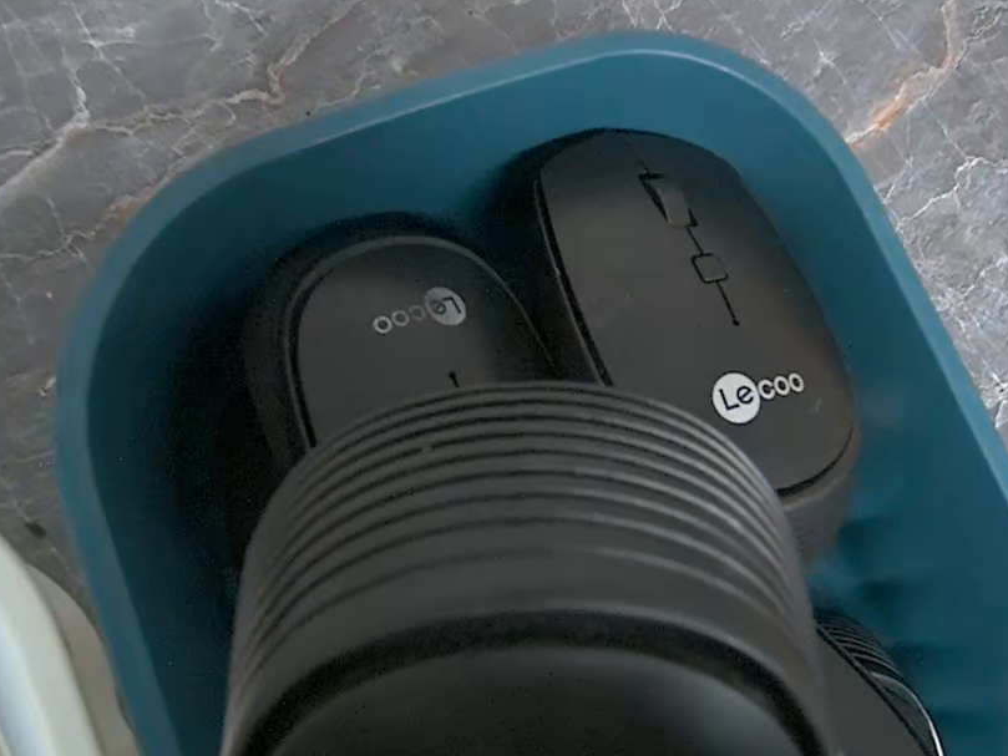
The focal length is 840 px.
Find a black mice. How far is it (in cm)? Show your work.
Position in the image: (673, 300)
Edges: (535, 182), (857, 429)
Size in the image = √((857 − 535)² + (429 − 182)²) = 406 px
True size ≈ 8.0 cm
Depth = focal length × true size ÷ size in the image = 840 × 8.0 ÷ 406 = 16.6 cm
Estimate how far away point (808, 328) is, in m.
0.171
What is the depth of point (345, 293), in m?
0.164
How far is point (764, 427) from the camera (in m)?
0.159
